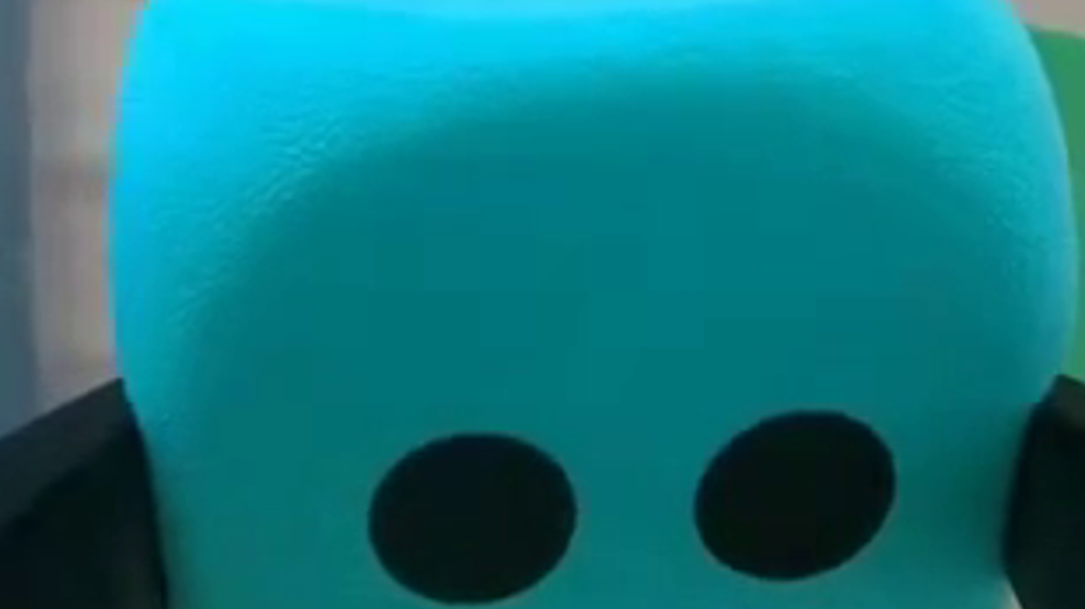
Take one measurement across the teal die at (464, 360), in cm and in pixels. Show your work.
Real size ≈ 7.4 cm
Endpoints: (117, 360), (1062, 360)
Apparent size = 1062 - 117 = 945 px
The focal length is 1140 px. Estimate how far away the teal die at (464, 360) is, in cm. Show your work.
Depth = focal length × real size / apparent size = 1140 × 7.4 / 945 = 8.9 cm
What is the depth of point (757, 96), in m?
0.08
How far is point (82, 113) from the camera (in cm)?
26.1
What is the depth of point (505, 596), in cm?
8.9
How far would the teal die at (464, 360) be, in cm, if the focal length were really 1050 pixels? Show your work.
Depth = focal length × real size / apparent size = 1050 × 7.4 / 945 = 8.2 cm
